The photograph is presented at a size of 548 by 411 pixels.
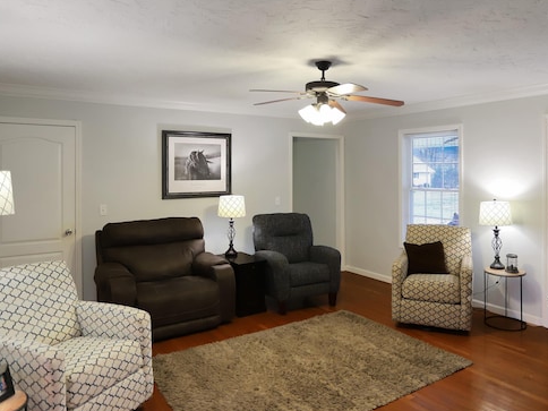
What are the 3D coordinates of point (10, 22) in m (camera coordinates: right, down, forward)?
(-1.42, -1.00, 2.41)

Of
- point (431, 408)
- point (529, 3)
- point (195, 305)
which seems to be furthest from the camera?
point (195, 305)

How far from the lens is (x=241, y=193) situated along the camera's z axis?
542cm

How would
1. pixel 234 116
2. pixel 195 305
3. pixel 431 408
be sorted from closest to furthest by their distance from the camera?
pixel 431 408
pixel 195 305
pixel 234 116

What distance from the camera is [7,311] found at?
2.58m

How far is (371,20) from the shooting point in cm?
227

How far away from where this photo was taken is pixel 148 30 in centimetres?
248

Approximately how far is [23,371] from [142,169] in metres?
2.87

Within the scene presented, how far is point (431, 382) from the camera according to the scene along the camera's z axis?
2.97 meters

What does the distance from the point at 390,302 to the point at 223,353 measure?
2.12 meters

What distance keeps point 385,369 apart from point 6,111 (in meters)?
4.01

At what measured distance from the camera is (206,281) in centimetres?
413

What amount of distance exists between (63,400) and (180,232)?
2513 millimetres

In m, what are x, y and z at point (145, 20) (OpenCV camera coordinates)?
(-0.68, -0.99, 2.33)

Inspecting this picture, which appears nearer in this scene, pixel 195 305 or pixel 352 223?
pixel 195 305

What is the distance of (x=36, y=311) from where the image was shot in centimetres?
271

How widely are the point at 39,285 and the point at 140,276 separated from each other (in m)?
1.48

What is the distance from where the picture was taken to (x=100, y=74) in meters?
3.60

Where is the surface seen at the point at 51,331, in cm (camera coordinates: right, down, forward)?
(-134, 76, 271)

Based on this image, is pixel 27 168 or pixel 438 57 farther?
pixel 27 168

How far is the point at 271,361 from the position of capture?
11.0ft

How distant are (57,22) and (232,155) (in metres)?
3.02

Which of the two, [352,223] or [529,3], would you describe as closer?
[529,3]
